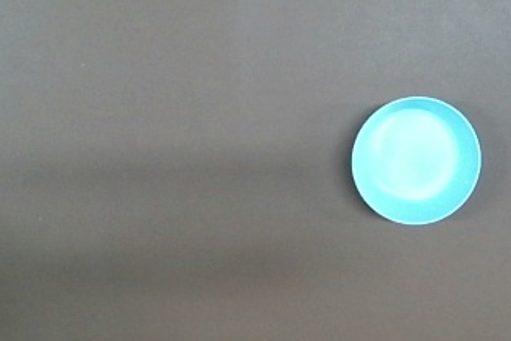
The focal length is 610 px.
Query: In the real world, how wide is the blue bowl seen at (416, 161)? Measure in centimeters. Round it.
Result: 12 cm.
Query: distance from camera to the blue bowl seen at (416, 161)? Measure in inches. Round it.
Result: 24 in.
